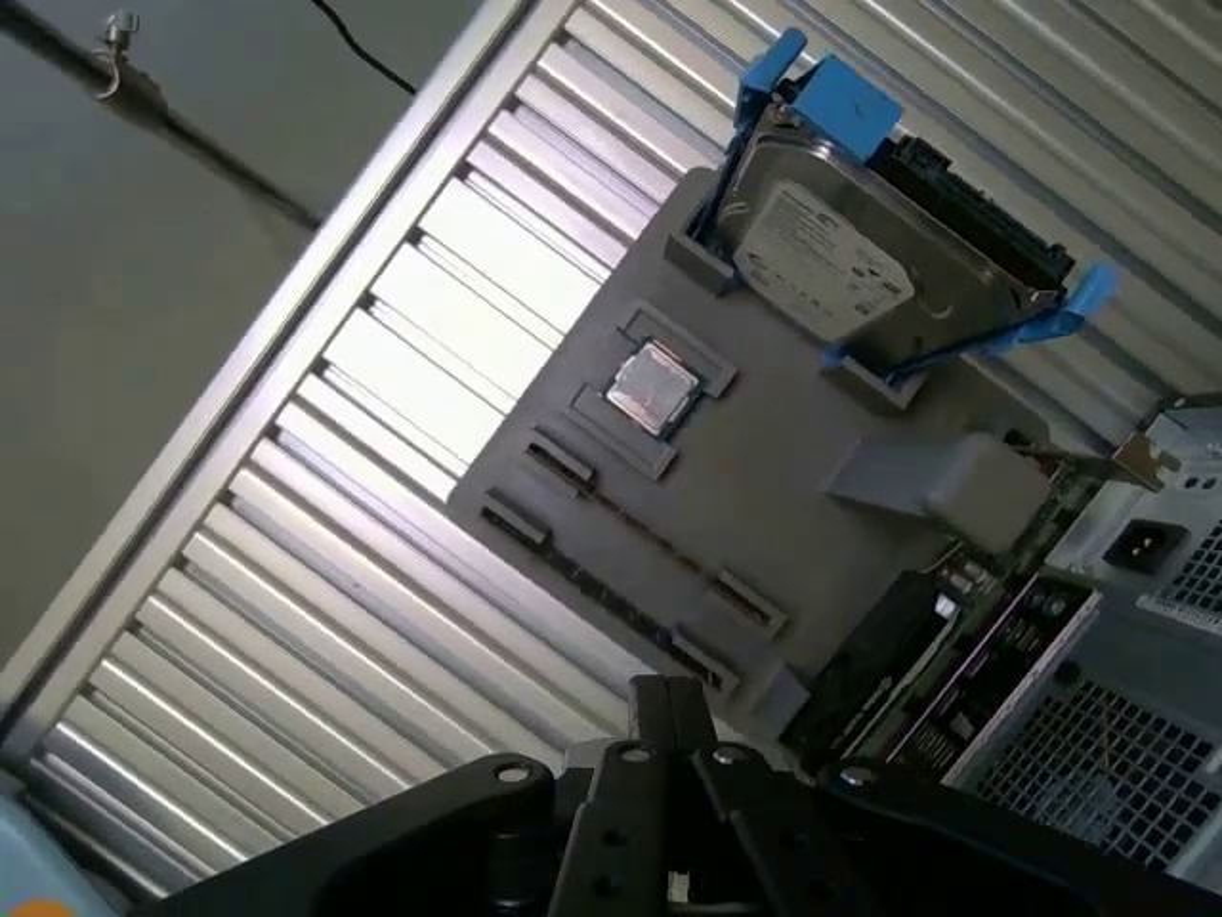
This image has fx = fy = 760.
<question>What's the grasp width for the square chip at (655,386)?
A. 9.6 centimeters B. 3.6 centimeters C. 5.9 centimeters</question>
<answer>B</answer>
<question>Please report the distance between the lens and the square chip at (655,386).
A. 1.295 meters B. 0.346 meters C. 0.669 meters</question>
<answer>B</answer>
